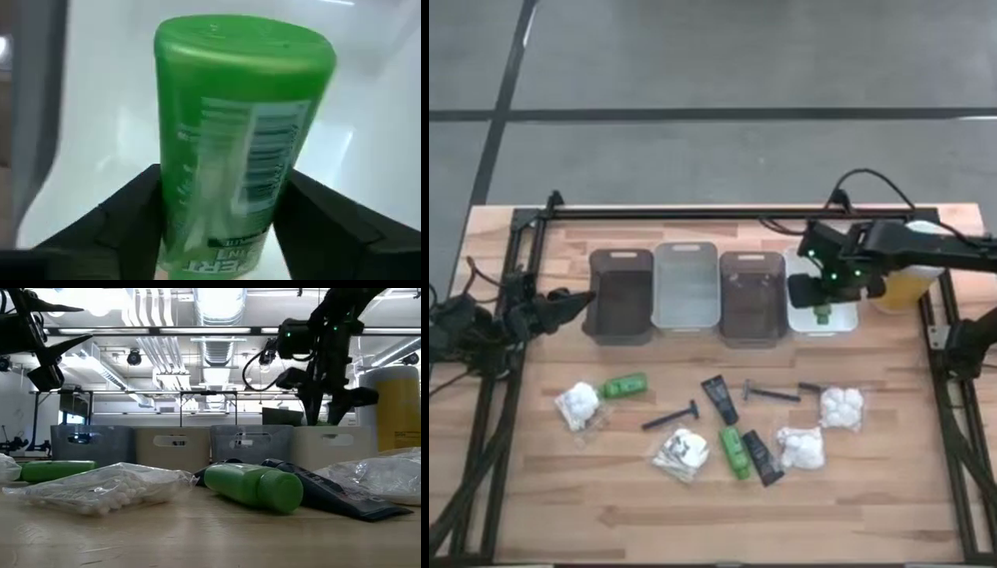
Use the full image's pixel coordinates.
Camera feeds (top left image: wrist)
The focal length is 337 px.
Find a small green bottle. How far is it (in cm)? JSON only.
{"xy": [239, 137], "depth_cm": 6.6}
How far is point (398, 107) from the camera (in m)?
0.158
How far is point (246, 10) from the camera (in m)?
0.160
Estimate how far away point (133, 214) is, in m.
0.072
